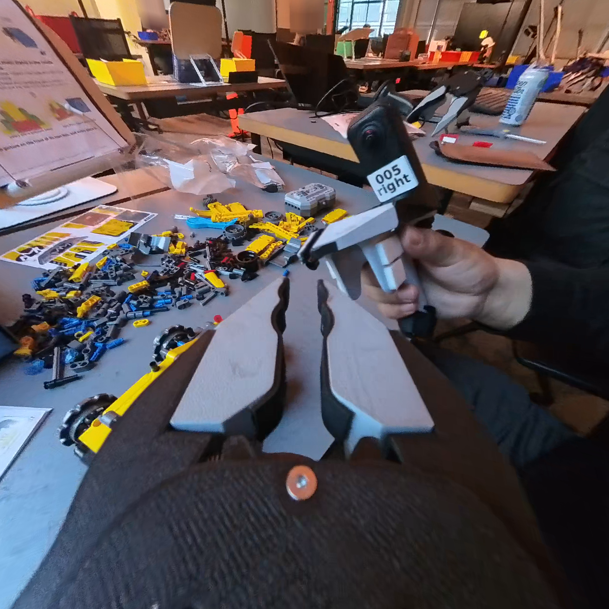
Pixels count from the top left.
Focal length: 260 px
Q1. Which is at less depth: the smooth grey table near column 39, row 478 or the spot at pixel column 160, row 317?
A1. The smooth grey table near column 39, row 478 sits closer.

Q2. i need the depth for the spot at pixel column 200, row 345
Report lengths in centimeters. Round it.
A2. That's 9 centimeters.

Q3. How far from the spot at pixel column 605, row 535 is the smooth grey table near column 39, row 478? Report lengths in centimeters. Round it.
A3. 43 centimeters

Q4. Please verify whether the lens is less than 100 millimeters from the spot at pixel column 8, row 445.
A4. No

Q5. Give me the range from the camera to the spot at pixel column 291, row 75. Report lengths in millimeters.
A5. The spot at pixel column 291, row 75 sits about 793 millimeters away.

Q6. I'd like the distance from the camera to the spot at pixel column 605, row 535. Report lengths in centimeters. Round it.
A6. The spot at pixel column 605, row 535 sits about 20 centimeters away.

